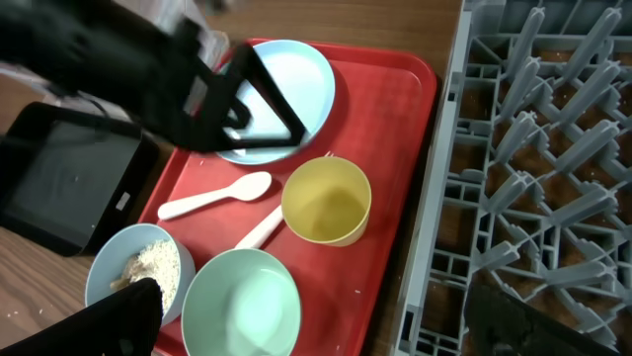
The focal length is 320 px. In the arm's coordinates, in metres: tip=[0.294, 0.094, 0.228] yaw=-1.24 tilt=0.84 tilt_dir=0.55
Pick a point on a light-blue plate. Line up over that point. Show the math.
Light-blue plate: pixel (297, 64)
Spot straight below the gripper: (368, 303)
Offset right in the image ~ -0.080 m
Offset up in the image ~ 0.300 m
Image right, in the arm's axes = (cos(yaw), sin(yaw)) = (cos(-1.24), sin(-1.24)) = (0.325, -0.946)
Image up, in the arm's axes = (-sin(yaw), cos(yaw)) = (0.946, 0.325)
Move = offset right * image right + offset up * image up = -0.080 * (0.325, -0.946) + 0.300 * (0.946, 0.325) = (0.258, 0.173) m
New position = tip + move = (0.294, 0.094) + (0.258, 0.173) = (0.552, 0.267) m
Distance to move = sqrt(0.258**2 + 0.173**2) = 0.311 m
Already lined up (within 0.02 m)? 0.311 >= 0.02, so no
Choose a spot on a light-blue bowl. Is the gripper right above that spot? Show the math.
Light-blue bowl: pixel (136, 236)
Spot straight below the gripper: (368, 303)
Offset right in the image ~ -0.258 m
Offset up in the image ~ 0.068 m
Image right, in the arm's axes = (cos(yaw), sin(yaw)) = (cos(-1.24), sin(-1.24)) = (0.325, -0.946)
Image up, in the arm's axes = (-sin(yaw), cos(yaw)) = (0.946, 0.325)
Move = offset right * image right + offset up * image up = -0.258 * (0.325, -0.946) + 0.068 * (0.946, 0.325) = (-0.020, 0.266) m
New position = tip + move = (0.294, 0.094) + (-0.020, 0.266) = (0.274, 0.360) m
Distance to move = sqrt((-0.020)**2 + 0.266**2) = 0.267 m
Lined up (within 0.02 m)? 0.267 >= 0.02, so no
